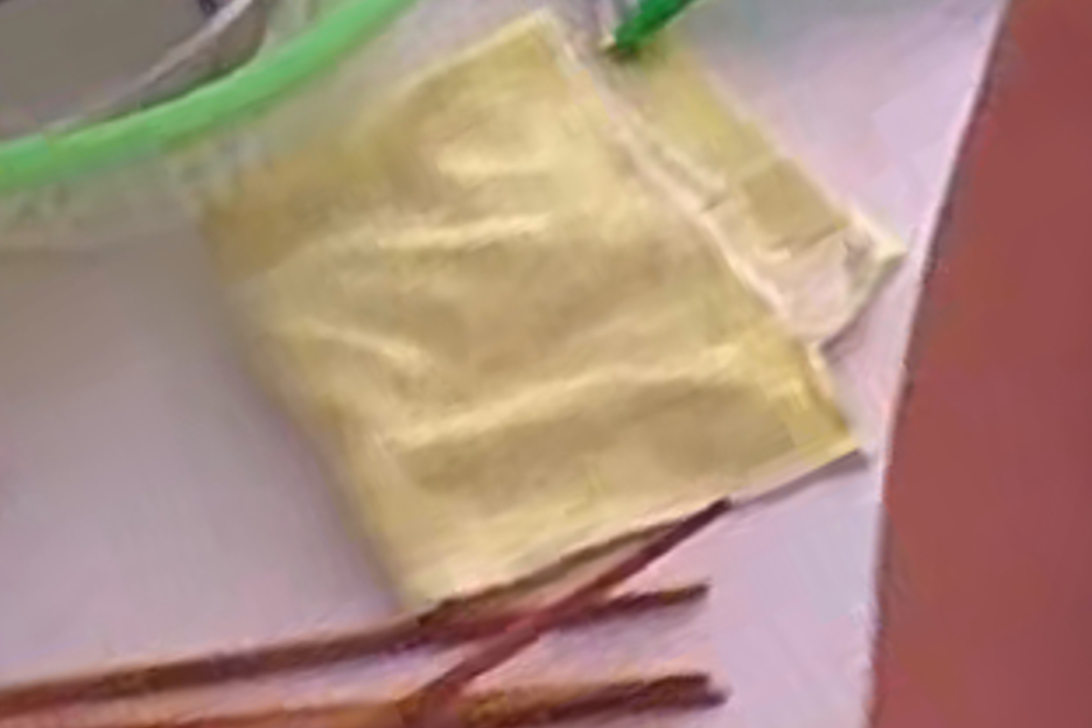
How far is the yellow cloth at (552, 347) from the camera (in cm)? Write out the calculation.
Edges: (366, 550), (895, 246)
True span ≈ 17.4 cm
Span in pixels = sqrt((895 - 366)^2 + (550 - 246)^2) = 610 px
Focal length ≈ 2110 px
Depth = focal length * true span / span in pixels = 2110 * 17.4 / 610 = 60.2 cm
